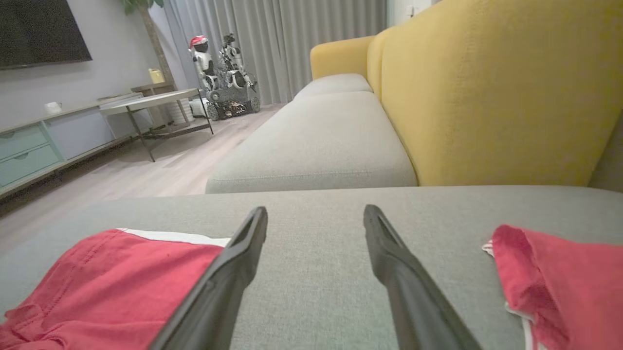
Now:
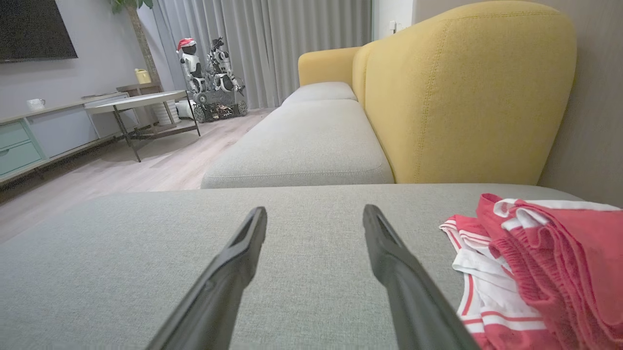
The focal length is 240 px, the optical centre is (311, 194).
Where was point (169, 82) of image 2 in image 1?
[182, 81]
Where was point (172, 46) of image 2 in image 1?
[184, 45]
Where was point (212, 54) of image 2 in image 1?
[224, 51]
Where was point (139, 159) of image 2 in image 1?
[153, 159]
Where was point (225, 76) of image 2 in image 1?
[237, 72]
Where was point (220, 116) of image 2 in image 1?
[233, 114]
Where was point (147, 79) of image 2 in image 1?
[160, 79]
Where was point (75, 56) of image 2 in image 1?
[89, 59]
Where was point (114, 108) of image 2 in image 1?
[127, 108]
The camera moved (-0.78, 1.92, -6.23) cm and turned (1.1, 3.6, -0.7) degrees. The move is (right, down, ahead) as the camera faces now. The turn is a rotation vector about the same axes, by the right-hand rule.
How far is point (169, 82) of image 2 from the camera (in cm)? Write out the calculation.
In image 1: (182, 81)
Lens distortion: small
Corrected for the turn = (182, 81) rotated by (-1.1, -3.6, 0.7) degrees = (165, 81)
Disparity in x = 165 - 169 = -4 px, too small to triangulate
Depth ≈ 360.8 cm
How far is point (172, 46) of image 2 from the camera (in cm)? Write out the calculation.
In image 1: (184, 45)
Lens distortion: small
Corrected for the turn = (184, 45) rotated by (-1.1, -3.6, 0.7) degrees = (168, 44)
Disparity in x = 168 - 172 = -4 px, too small to triangulate
Depth ≈ 348.4 cm
